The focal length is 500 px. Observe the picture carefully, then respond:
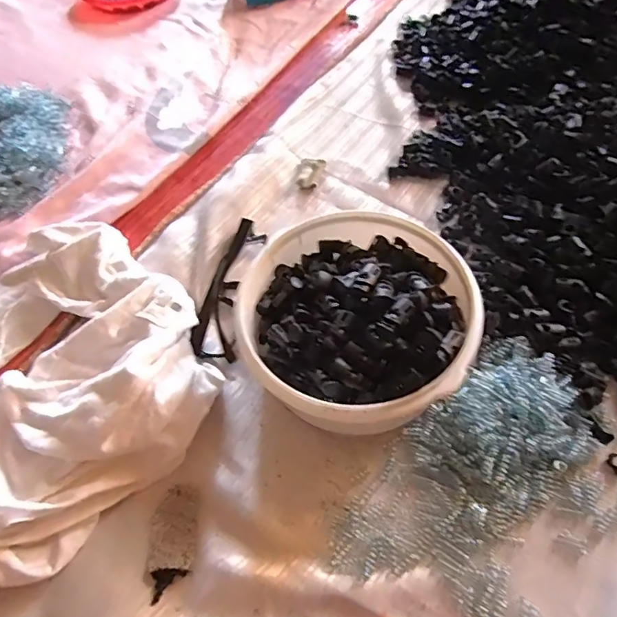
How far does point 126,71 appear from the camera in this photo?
0.65m

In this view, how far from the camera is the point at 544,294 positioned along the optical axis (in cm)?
38.3

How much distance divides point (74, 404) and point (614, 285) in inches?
15.88

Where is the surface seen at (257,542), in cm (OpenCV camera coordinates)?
(-3.3, 15.3, 33.3)

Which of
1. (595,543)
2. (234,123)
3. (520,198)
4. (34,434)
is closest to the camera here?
(595,543)

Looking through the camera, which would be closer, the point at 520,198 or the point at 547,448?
the point at 547,448

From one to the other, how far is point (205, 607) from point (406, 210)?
0.36m

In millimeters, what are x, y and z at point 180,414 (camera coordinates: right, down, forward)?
(-86, 71, 343)

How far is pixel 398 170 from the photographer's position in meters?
0.50

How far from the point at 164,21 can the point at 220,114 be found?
265 millimetres

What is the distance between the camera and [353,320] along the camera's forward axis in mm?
326

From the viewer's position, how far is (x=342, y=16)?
2.216ft

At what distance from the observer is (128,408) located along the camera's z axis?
1.073ft

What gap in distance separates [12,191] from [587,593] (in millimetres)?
607

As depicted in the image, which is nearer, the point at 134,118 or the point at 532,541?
the point at 532,541

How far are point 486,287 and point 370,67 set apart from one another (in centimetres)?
34.9

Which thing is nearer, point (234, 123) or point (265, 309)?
point (265, 309)

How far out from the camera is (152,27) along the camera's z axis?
28.00 inches

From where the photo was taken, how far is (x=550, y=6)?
0.52 m

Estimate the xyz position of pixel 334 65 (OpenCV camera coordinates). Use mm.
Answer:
(33, -307, 618)

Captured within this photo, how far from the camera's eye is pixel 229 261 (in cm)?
42.6

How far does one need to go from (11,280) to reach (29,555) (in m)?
0.25

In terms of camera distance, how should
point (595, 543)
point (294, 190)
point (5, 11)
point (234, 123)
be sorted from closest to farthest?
1. point (595, 543)
2. point (294, 190)
3. point (234, 123)
4. point (5, 11)
